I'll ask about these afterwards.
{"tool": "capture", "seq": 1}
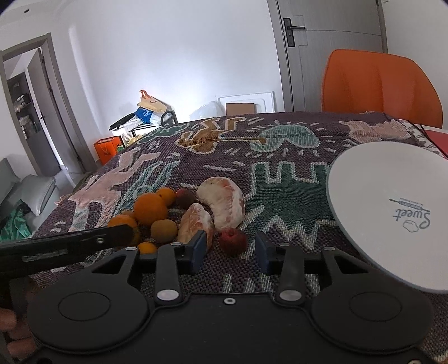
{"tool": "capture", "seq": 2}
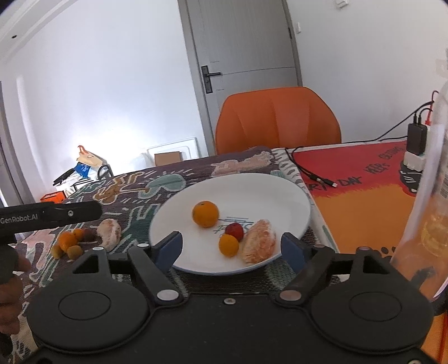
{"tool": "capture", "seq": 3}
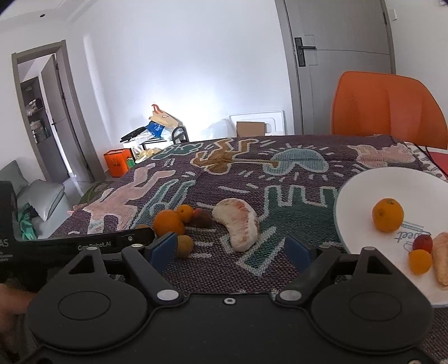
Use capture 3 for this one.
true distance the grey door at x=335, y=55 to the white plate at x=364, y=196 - 59.6 inches
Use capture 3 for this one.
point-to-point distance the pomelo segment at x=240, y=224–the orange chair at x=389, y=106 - 28.0 inches
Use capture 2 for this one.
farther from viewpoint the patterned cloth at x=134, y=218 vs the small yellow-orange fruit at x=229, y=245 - the patterned cloth
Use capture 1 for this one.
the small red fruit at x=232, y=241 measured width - 1.0 inches
